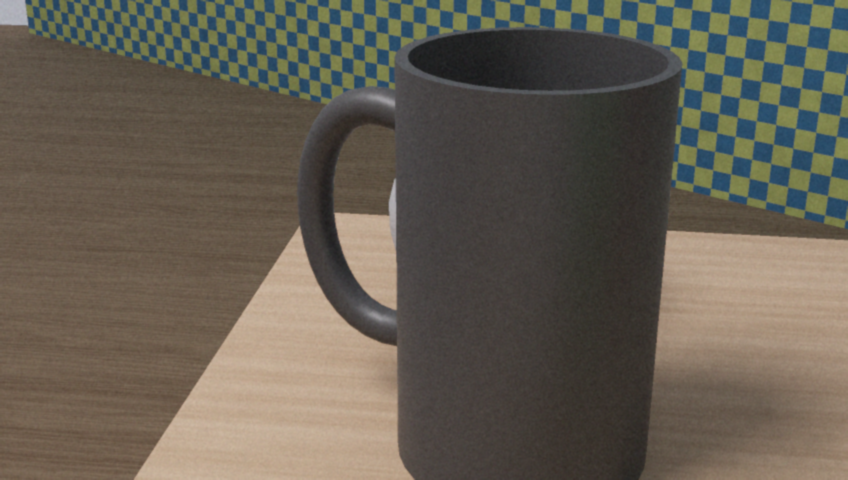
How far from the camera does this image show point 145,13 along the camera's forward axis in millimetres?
4330

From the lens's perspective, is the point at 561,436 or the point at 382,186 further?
the point at 382,186

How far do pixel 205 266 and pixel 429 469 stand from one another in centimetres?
235.7

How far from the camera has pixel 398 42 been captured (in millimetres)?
3557

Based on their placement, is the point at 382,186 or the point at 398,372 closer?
the point at 398,372

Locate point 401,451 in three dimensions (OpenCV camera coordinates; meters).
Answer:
(-0.006, 0.055, 0.293)

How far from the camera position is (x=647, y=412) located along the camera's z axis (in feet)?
0.926

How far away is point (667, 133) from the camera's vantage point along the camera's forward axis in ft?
0.820

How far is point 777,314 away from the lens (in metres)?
0.374

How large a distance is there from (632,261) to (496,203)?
0.036 metres

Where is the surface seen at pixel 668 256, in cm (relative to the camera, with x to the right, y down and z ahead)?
(9.1, 0.6, 41.9)

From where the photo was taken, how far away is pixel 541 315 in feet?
0.820

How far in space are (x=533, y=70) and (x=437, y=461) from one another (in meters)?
0.103

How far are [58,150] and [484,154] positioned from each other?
3.332 meters

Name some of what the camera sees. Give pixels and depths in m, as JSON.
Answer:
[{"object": "mug", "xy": [513, 246], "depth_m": 0.244}]

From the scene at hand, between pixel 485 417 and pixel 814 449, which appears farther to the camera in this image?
pixel 814 449

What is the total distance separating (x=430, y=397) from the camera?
0.271 m

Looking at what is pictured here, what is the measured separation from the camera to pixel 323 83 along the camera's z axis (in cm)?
382.6
